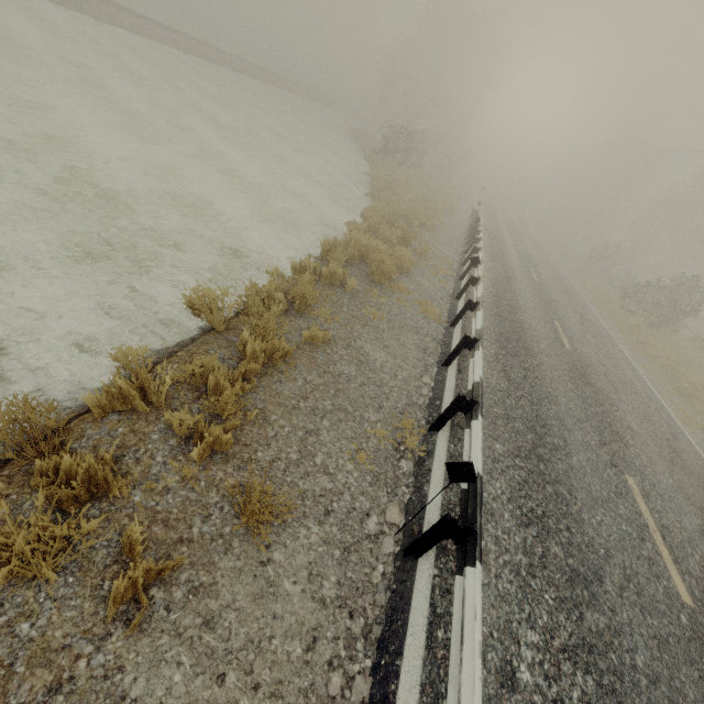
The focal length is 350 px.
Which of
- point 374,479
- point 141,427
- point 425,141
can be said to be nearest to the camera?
point 141,427

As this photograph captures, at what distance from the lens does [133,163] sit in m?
9.78

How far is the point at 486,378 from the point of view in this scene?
713 cm

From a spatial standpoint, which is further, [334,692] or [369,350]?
[369,350]

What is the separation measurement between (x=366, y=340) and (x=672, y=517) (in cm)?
605

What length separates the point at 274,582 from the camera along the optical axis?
3.04 m

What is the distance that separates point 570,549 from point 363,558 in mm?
2842

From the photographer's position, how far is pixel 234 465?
12.1 feet

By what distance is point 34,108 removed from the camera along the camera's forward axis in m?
9.86

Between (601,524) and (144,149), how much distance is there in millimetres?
14537

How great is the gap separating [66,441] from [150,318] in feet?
8.41

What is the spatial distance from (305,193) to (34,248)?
33.7 feet

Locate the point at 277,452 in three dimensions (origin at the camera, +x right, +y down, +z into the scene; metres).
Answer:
(-0.85, 1.15, 4.02)

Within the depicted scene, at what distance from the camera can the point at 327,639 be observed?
2.89 metres

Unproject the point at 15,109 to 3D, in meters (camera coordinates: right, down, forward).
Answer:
(-8.88, -6.41, 9.30)

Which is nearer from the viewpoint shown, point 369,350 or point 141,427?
point 141,427

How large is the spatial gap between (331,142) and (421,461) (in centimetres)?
2963

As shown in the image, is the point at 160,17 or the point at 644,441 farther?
the point at 160,17

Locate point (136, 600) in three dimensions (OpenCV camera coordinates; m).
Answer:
(-1.58, 1.82, 2.58)

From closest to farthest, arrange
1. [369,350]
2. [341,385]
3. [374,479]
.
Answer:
[374,479] < [341,385] < [369,350]

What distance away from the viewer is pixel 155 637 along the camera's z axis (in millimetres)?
2477
